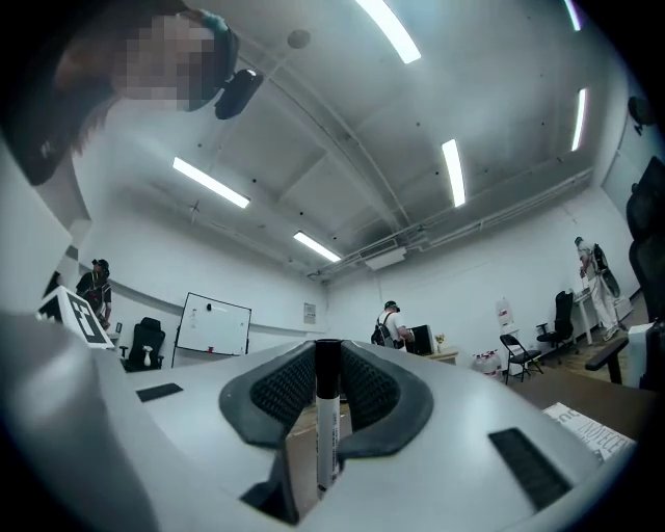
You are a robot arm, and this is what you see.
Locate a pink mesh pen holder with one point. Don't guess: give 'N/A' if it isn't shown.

N/A

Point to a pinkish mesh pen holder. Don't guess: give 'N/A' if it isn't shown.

N/A

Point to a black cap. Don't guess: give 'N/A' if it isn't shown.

x=328, y=368

